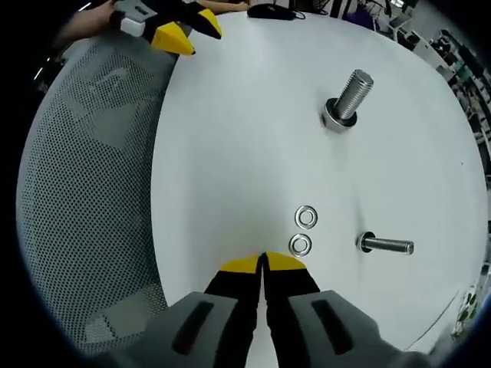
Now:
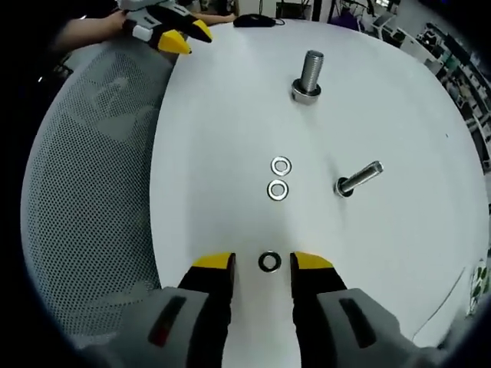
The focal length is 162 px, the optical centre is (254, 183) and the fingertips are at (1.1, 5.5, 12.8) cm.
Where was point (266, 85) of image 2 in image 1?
[290, 99]
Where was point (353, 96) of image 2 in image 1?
[384, 122]
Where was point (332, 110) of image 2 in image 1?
[364, 141]
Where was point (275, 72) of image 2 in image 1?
[300, 81]
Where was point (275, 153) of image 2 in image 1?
[300, 200]
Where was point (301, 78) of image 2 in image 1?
[338, 101]
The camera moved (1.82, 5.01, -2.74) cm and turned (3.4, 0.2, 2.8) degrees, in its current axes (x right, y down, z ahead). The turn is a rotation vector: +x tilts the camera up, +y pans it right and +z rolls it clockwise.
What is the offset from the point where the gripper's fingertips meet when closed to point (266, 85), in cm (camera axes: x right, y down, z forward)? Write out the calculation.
In image 1: (290, 99)
Lens distortion: too large to triangulate
Estimated depth ≈ 19.1 cm
Right of the camera ≈ 1.6 cm
Down from the camera ≈ -13.3 cm
Offset = (right, down, depth) - fingertips = (1.6, -13.3, 19.1) - (1.1, 5.5, 12.8) = (0.5, -18.8, 6.3) cm
Between the fingers? no
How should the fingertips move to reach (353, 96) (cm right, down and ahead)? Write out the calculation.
In image 1: (384, 122)
Lens distortion: too large to triangulate
Estimated depth ≈ 18.2 cm
Right of the camera ≈ 14.6 cm
Down from the camera ≈ -12.9 cm
Offset = (right, down, depth) - fingertips = (14.6, -12.9, 18.2) - (1.1, 5.5, 12.8) = (13.5, -18.4, 5.4) cm
Between the fingers? no
